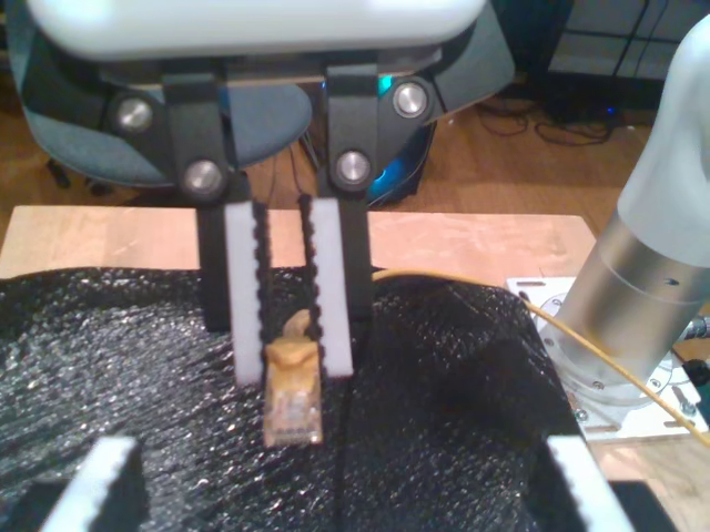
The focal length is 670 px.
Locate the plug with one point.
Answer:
[292, 405]

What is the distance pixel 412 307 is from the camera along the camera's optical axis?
0.523m

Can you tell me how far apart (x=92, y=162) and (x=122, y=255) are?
1.748ft

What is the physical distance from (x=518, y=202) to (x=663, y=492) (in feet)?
5.382

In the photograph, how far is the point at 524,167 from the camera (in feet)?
7.323

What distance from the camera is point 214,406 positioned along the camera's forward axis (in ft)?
1.418

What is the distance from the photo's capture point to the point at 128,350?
449mm

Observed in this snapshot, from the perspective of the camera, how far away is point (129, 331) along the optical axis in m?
0.460

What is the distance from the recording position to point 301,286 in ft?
1.686

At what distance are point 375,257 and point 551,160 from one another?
5.842 ft

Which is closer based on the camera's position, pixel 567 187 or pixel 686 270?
pixel 686 270

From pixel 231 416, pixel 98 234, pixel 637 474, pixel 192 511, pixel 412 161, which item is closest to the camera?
pixel 192 511

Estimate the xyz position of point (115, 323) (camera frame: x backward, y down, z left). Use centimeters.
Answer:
(-46.3, 3.5, 16.4)

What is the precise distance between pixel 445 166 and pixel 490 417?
5.788ft

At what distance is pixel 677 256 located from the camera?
477 millimetres

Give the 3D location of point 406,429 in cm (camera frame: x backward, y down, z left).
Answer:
(-44.4, 10.4, -3.3)

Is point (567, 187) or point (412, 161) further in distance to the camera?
point (567, 187)

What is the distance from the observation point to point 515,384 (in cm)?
48.5
